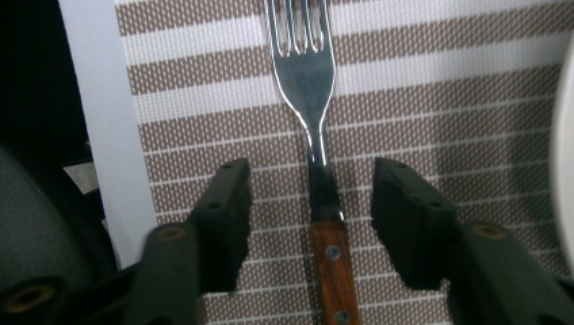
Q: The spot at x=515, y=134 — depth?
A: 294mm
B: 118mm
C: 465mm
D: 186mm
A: B
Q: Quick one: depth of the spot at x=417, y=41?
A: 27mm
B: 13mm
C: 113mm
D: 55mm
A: C
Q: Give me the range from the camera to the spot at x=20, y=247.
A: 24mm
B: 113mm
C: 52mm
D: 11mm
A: B
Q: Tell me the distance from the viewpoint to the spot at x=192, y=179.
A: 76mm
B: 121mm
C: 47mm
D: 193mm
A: B
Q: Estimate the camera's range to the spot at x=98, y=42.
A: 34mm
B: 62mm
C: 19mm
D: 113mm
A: D
